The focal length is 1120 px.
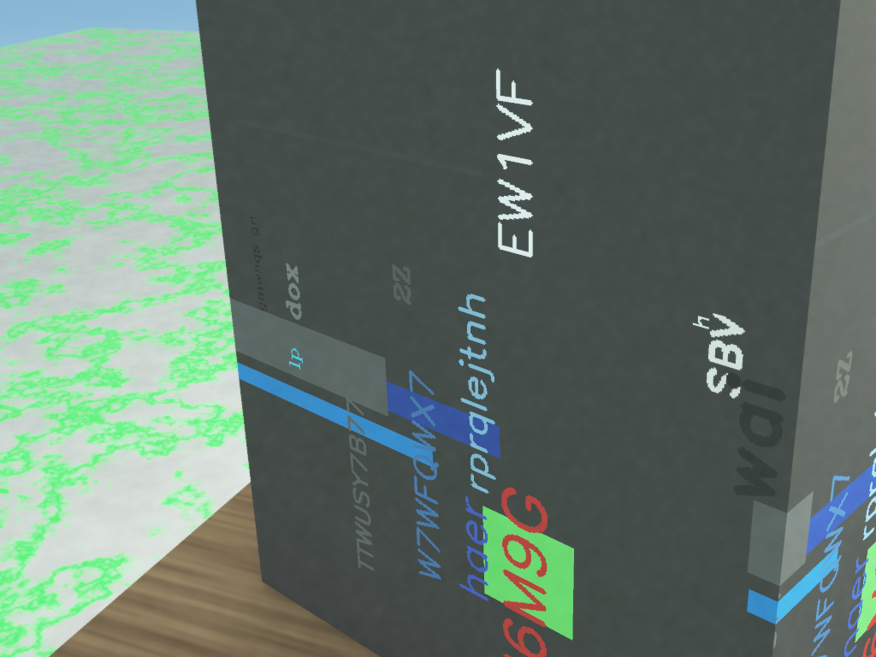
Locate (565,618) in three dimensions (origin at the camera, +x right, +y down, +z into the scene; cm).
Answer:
(2.9, 6.6, 25.3)

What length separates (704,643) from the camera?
22.6 cm

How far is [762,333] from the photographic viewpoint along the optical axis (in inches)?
7.64

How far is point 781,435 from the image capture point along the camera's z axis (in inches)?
7.79

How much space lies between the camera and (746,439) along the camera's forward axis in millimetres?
203

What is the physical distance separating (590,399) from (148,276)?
2.275 m

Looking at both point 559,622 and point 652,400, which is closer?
point 652,400

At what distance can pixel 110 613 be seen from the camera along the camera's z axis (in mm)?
337

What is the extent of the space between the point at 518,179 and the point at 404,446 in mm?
83

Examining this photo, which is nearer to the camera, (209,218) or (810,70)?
(810,70)

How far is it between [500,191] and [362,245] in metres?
0.048

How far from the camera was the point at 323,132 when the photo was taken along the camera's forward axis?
0.852 ft

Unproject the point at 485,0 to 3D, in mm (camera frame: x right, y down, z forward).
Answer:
(9, -63, 214)

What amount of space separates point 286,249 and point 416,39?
0.246 feet

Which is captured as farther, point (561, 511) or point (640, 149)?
point (561, 511)

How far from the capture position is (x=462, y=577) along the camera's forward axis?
27.5cm

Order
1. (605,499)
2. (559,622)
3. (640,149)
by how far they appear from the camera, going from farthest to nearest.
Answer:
(559,622), (605,499), (640,149)

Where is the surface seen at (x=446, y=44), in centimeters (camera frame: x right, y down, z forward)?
(0.2, -5.7, 22.5)

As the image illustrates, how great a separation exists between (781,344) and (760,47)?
0.050m

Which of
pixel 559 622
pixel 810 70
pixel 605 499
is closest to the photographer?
pixel 810 70

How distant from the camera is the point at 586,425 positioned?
0.755 feet

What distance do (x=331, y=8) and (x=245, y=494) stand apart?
0.204 meters

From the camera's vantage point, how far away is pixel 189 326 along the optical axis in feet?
7.023
